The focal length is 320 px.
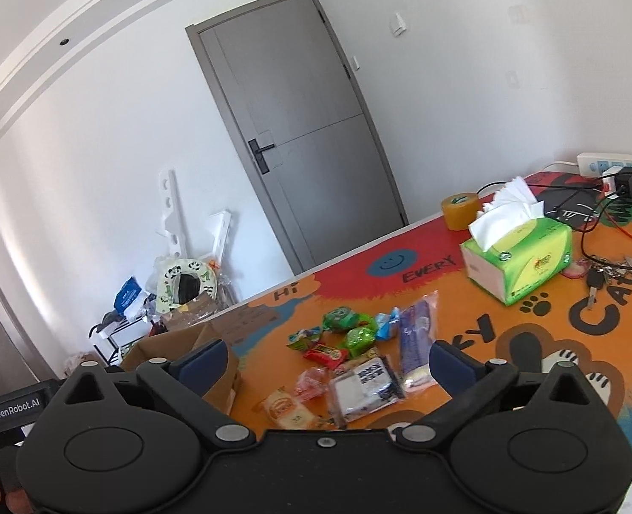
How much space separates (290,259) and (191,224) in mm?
697

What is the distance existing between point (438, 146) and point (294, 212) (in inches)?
40.38

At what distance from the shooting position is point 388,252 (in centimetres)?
60.4

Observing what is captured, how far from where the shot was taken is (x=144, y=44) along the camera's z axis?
1518mm

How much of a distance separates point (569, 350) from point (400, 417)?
18.4cm

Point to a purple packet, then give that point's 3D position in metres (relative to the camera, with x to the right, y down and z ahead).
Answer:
[415,338], at (0.104, 0.085, 0.312)

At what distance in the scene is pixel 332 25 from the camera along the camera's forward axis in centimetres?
163.3

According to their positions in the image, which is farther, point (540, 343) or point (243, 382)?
point (243, 382)

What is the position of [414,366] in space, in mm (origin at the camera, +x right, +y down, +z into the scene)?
(95, 106, 285)

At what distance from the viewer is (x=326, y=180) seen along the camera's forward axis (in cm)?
198.5

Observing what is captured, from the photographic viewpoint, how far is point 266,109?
1.801 metres

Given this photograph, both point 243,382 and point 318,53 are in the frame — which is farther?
point 318,53

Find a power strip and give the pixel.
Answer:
(611, 164)

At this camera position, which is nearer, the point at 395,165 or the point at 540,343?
the point at 540,343

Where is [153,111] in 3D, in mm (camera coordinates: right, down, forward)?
(-1036, -925, 1682)

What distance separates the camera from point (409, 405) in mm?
274

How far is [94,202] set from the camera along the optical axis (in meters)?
1.775

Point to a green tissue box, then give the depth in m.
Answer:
(522, 258), 0.306 m

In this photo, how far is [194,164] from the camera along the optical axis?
182.9cm

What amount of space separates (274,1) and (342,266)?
195.3 centimetres
